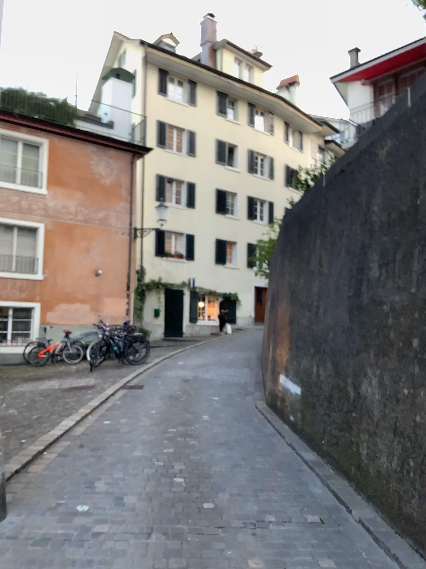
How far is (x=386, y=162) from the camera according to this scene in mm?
3744

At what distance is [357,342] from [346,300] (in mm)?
454

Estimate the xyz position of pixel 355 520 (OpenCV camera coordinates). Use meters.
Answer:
(0.95, 1.61, 3.18)

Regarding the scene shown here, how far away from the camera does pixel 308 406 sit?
488 cm

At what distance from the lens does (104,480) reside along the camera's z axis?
370cm

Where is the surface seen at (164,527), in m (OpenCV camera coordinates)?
(-0.30, 1.55, 2.98)

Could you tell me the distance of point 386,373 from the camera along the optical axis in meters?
3.40

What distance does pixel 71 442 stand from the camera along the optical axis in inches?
185

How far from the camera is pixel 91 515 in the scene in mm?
3078

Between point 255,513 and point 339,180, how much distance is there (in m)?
3.16

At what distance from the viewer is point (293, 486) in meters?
3.73

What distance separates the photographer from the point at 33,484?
11.7ft

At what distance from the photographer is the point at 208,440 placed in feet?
15.9

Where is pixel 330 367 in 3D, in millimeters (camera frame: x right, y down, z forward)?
(1102, 821, 4441)

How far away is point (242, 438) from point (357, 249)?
228cm

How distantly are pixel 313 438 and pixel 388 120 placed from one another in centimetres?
295
